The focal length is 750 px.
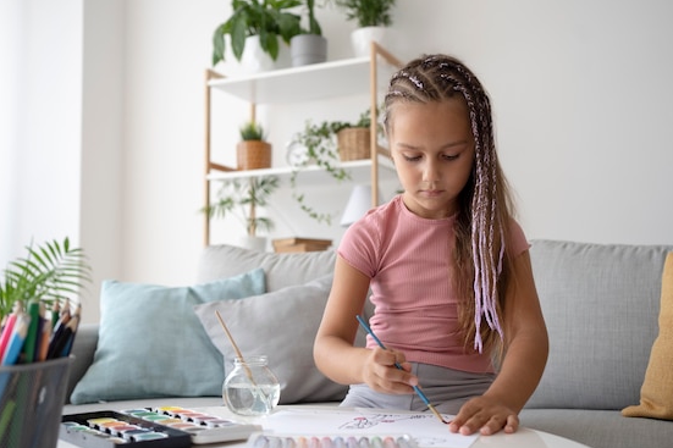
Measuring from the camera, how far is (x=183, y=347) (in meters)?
1.98

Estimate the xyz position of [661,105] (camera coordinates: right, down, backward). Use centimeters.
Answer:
(116, -42, -271)

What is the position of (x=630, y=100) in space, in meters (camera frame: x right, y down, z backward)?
(1.07, -0.45, -2.76)

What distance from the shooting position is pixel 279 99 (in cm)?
332

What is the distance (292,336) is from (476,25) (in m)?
1.69

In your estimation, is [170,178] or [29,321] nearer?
[29,321]

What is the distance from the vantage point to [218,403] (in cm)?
184

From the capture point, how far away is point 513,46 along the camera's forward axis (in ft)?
9.68

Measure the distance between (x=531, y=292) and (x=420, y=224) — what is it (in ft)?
0.77

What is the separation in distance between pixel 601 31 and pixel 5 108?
265 centimetres

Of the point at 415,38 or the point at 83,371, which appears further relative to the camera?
the point at 415,38

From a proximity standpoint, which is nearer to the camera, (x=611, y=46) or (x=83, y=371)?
(x=83, y=371)

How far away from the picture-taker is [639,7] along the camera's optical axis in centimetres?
277

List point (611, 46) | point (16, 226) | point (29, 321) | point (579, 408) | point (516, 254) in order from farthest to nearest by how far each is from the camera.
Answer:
point (16, 226) → point (611, 46) → point (579, 408) → point (516, 254) → point (29, 321)

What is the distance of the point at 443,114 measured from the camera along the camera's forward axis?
3.97 feet

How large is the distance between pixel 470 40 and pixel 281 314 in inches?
62.9

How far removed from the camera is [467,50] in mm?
3029

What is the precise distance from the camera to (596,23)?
9.30 ft

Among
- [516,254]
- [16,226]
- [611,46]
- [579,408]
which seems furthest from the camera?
[16,226]

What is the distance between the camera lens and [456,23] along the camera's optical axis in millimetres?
3058

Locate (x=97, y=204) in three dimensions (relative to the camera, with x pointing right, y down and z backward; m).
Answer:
(-1.15, -0.09, -3.56)

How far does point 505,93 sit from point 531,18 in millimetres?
303

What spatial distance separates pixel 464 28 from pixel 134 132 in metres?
1.70
